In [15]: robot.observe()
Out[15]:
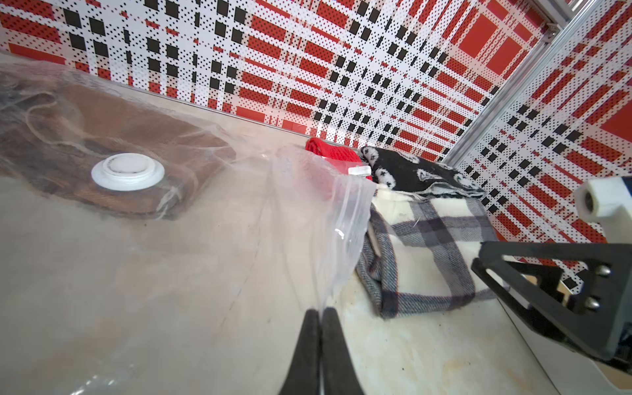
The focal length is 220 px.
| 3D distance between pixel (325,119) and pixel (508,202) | 0.58 m |
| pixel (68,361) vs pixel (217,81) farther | pixel (217,81) |
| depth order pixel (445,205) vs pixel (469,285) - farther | pixel (445,205) |
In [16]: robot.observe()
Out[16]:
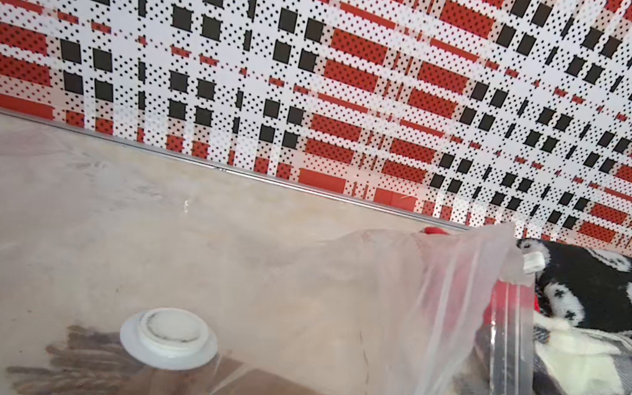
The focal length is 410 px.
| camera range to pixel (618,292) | 0.43 m |
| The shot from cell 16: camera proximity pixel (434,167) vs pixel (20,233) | pixel (20,233) |
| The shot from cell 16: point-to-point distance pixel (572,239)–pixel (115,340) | 0.69 m |
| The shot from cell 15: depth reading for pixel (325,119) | 0.62 m |
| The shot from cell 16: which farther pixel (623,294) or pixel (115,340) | pixel (623,294) |
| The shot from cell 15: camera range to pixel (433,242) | 0.34 m |
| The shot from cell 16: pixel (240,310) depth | 0.36 m |
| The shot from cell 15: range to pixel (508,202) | 0.65 m |
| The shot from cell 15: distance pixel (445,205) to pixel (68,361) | 0.48 m |
